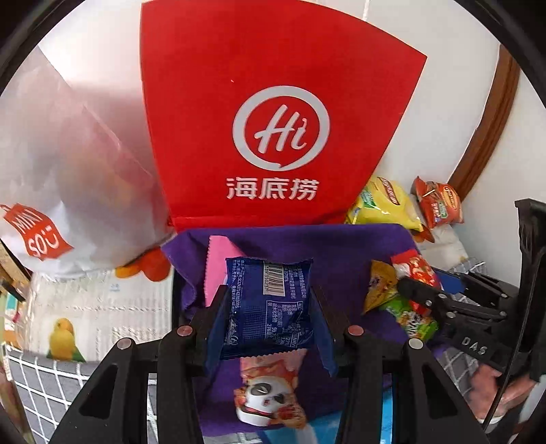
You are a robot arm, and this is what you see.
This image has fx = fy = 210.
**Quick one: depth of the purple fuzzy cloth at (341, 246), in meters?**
approximately 0.277 meters

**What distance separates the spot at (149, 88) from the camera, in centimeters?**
approximately 10.5 centimeters

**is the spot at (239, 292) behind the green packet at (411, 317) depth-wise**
no

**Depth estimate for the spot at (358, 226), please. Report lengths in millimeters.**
approximately 273 millimeters

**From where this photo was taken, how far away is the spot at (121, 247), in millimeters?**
approximately 195 millimeters

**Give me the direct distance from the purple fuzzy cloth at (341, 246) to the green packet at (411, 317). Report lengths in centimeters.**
approximately 13.6 centimeters

